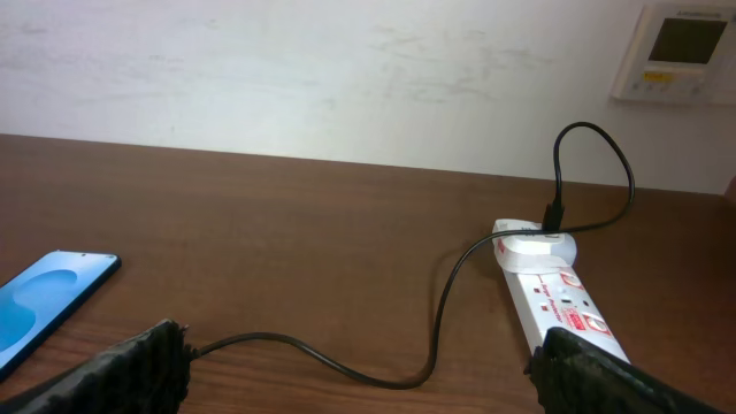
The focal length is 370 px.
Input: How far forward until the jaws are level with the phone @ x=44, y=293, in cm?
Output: 18.3 cm.
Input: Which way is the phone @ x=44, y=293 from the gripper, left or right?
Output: Left.
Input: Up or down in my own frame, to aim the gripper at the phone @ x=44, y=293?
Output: Down.
